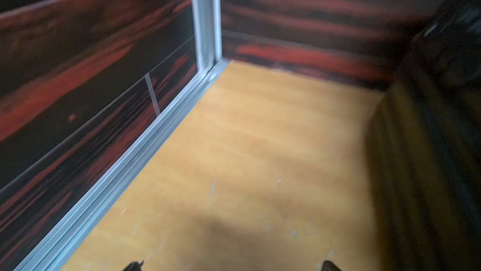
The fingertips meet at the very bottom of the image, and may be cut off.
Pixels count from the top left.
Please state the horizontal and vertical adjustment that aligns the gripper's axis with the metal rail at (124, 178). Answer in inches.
Left 5.6 inches, down 2.3 inches

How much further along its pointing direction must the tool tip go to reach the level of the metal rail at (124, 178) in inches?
About 6.8 inches

